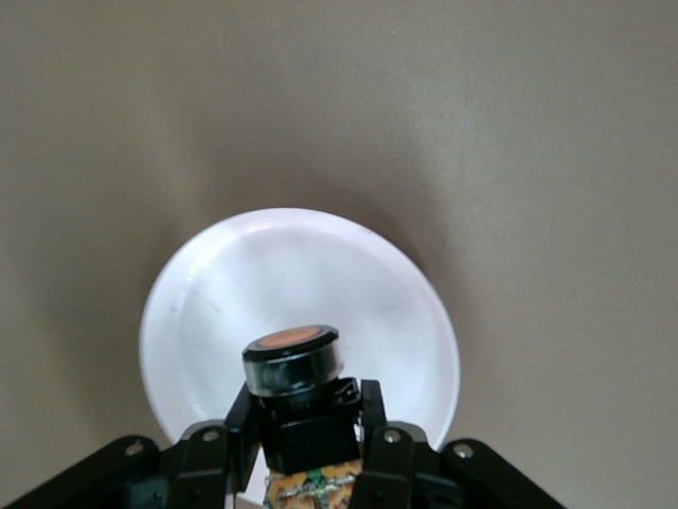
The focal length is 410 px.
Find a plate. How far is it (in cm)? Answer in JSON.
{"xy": [267, 270], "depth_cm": 23.9}
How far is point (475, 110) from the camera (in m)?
0.214
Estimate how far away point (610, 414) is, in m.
0.232
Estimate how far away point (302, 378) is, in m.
0.136
